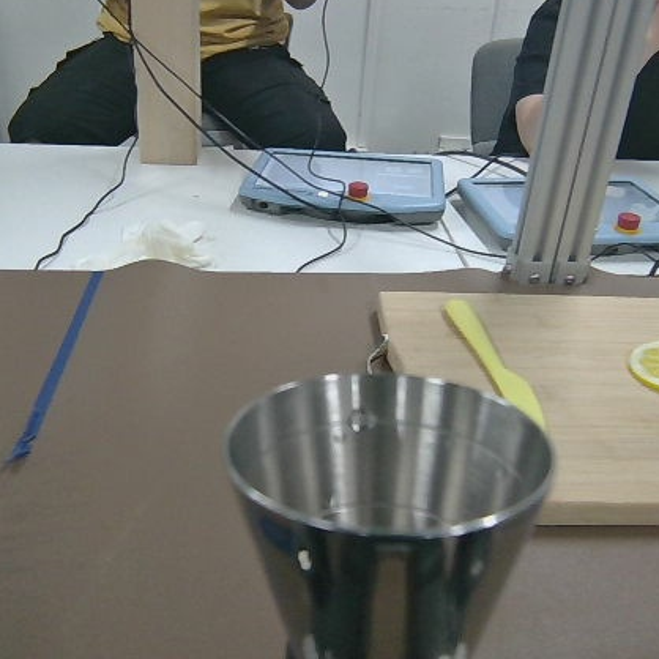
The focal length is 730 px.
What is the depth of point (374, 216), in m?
1.018
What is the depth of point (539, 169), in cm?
60.3
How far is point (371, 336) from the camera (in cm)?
56.7
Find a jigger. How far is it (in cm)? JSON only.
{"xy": [390, 489], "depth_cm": 12.6}
